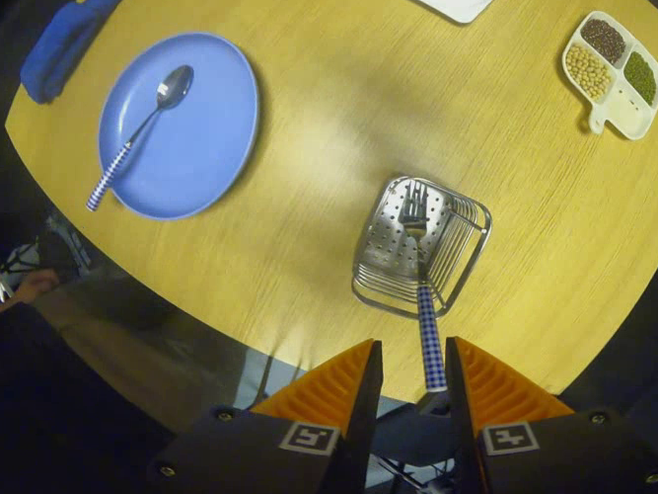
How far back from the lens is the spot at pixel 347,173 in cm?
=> 29.2 cm
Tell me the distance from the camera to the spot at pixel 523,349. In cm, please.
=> 33.0 cm
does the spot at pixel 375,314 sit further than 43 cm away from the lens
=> no
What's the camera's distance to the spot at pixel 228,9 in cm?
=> 25.6 cm
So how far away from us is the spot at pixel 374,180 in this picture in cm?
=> 29.1 cm
